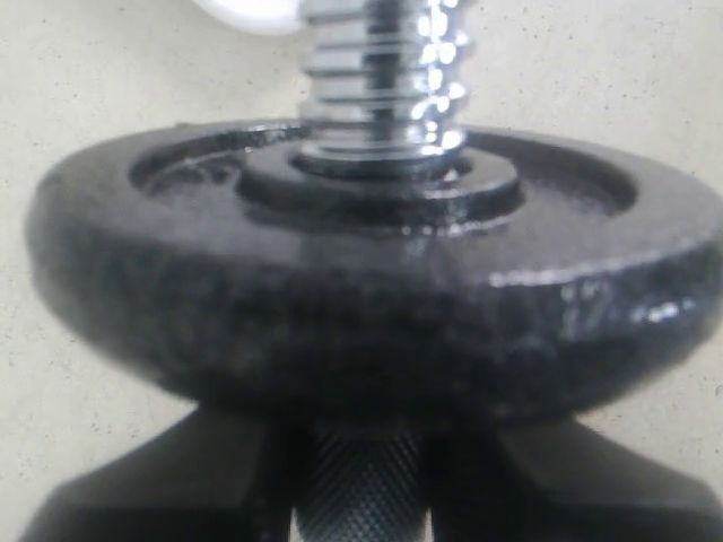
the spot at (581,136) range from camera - 219 mm
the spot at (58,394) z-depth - 205 mm
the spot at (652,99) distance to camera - 222 mm
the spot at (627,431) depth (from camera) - 199 mm
